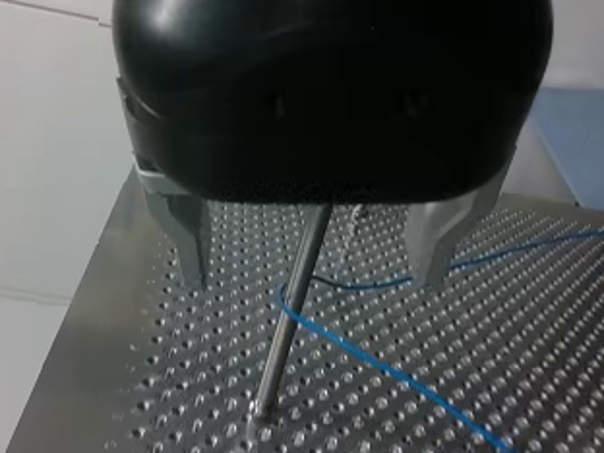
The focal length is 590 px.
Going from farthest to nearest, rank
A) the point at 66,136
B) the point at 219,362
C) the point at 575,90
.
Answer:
the point at 575,90
the point at 66,136
the point at 219,362

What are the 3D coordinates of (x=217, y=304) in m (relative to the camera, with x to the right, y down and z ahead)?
(-0.063, 0.059, 0.436)

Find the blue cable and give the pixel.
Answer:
(392, 372)

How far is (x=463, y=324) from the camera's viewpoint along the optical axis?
19.60 inches

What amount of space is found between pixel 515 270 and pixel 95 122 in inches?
35.33

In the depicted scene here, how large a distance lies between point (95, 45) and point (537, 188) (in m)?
0.98

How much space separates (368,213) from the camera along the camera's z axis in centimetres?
65.9

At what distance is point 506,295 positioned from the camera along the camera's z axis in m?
0.56

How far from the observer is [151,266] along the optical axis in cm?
45.9

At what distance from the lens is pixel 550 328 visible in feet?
1.74

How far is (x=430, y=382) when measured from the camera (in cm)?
41.7

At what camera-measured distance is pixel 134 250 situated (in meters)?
0.47

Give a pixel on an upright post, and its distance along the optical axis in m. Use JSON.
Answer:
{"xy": [291, 306], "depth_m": 0.311}

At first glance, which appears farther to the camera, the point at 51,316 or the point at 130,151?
the point at 51,316

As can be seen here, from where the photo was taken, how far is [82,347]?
361 mm

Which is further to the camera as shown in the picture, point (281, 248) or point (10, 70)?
point (10, 70)

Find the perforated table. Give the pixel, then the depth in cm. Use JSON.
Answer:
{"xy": [577, 364], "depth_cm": 48.6}

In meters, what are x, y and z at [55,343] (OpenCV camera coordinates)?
(-0.153, 0.073, 0.357)

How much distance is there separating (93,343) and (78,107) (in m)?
0.92

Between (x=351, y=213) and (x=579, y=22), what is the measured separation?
42.19 inches
